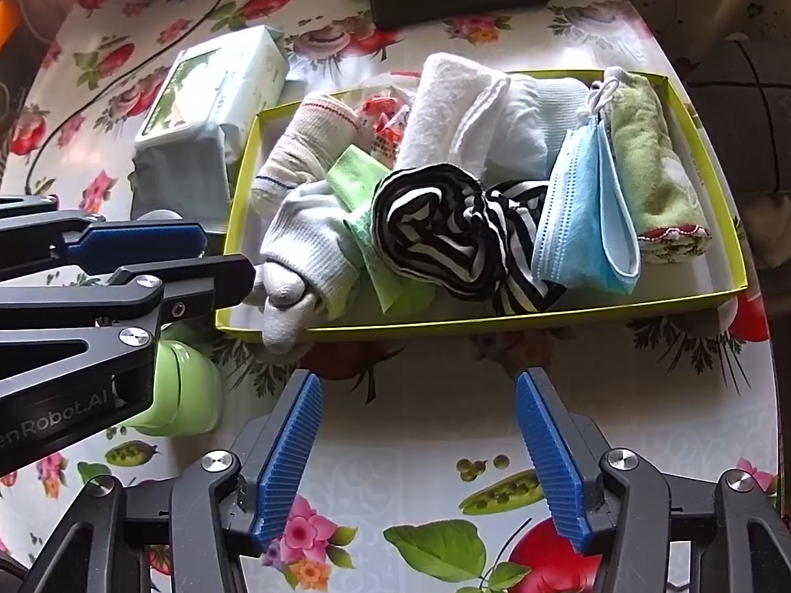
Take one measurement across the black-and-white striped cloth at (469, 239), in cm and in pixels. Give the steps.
Physical size ≈ 5.2 cm
Edge pixels: (459, 298), (479, 183)
Apparent size = √((479 − 459)² + (298 − 183)²) = 117 px
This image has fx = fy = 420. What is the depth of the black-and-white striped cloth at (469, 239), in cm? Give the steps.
Distance from the camera = focal length × physical size / apparent size = 420 × 5.2 / 117 = 18.7 cm
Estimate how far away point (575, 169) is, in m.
0.186
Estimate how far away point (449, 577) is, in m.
0.172
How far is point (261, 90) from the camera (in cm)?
27.3
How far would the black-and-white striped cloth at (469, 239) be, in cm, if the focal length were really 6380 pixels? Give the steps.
Distance from the camera = focal length × physical size / apparent size = 6380 × 5.2 / 117 = 283.6 cm
